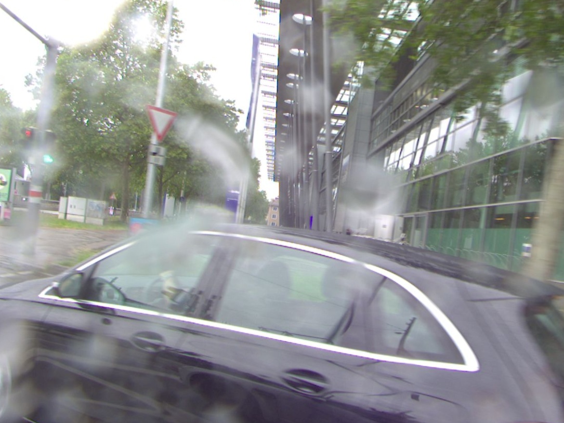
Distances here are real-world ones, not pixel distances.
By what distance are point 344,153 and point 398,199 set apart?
2376 centimetres

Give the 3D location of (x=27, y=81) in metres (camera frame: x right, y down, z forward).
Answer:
(-18.35, -8.99, 39.09)

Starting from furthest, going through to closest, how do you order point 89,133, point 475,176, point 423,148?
1. point 475,176
2. point 89,133
3. point 423,148

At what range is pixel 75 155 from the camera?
36.5 metres

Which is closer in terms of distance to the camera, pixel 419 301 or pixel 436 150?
pixel 419 301

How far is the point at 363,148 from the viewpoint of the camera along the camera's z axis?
5112cm

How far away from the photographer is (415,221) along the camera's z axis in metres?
30.8

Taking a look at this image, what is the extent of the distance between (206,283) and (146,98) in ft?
29.9

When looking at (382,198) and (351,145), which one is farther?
(351,145)

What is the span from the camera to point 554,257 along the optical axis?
25.5 ft

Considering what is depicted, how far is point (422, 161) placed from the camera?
1218 inches

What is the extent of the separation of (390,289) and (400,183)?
1378 inches

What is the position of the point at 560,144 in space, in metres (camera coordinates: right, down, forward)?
(4.29, -0.98, 7.69)

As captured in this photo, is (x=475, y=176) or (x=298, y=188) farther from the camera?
(x=475, y=176)

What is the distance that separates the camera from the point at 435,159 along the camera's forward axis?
28.3 metres

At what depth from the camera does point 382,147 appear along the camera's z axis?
1729 inches

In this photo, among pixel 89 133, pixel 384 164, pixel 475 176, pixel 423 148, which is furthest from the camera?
pixel 475 176

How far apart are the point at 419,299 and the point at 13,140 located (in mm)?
89307

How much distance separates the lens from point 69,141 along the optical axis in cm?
3511

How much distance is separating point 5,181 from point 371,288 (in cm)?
2698

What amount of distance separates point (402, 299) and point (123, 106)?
135 ft

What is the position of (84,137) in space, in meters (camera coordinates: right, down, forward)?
(-13.07, -4.66, 35.52)

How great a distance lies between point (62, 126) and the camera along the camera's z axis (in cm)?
3489
